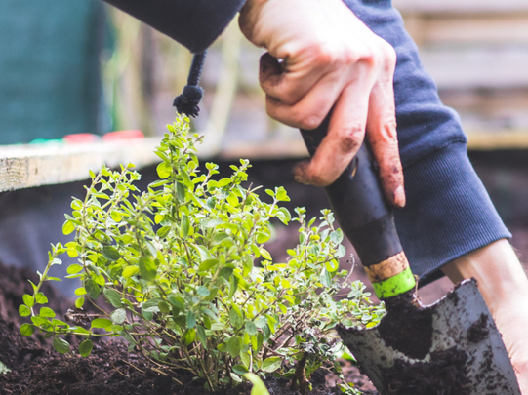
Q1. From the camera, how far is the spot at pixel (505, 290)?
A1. I'd estimate 780 mm.

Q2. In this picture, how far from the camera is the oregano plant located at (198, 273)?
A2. 654 mm.

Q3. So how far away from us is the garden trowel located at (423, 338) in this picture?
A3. Roughly 689 mm from the viewpoint.

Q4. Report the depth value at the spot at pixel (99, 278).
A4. Looks like 683 mm.

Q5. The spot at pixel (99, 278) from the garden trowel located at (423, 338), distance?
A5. Approximately 220 mm.

